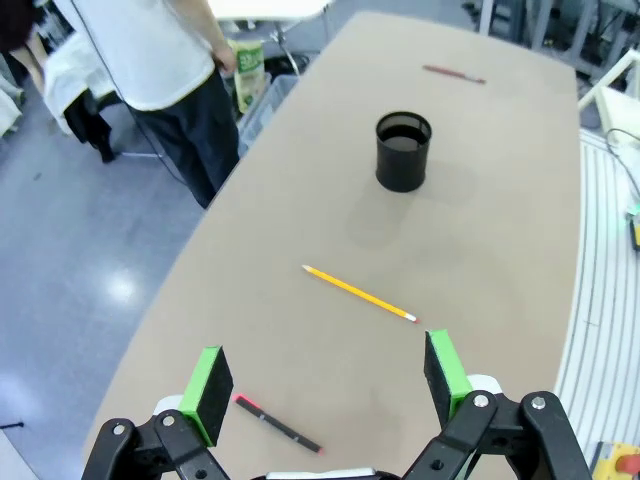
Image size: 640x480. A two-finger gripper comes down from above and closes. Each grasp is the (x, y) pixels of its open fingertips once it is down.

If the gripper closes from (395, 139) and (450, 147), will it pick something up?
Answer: No

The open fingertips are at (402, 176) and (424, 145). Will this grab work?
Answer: Yes

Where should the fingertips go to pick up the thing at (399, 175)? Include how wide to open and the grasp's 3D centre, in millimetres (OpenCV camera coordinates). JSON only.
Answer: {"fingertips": [[372, 156], [429, 163]], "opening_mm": 86, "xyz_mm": [118, -128, 517]}

